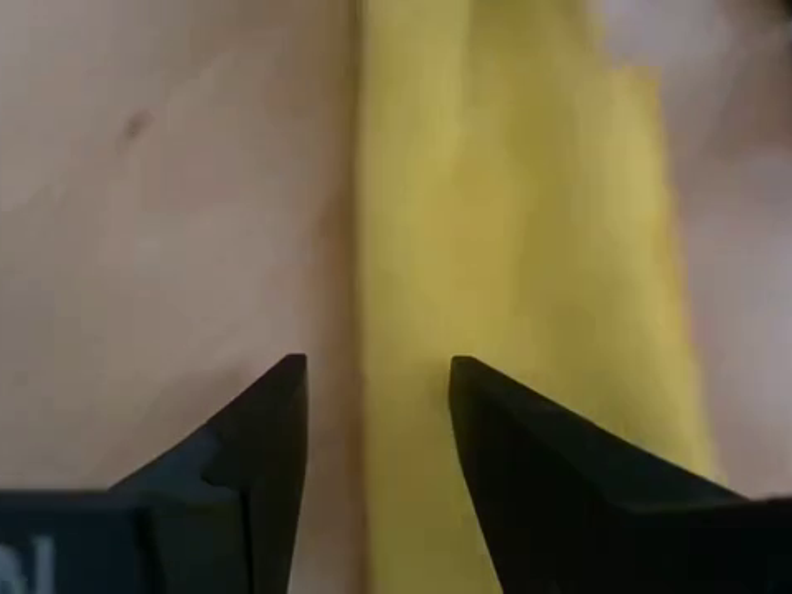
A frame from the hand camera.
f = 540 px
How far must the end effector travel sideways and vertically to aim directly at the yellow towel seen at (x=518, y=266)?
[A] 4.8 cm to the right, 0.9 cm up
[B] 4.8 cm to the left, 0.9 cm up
[A]
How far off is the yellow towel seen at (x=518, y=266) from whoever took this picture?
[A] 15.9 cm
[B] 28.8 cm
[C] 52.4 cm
[A]
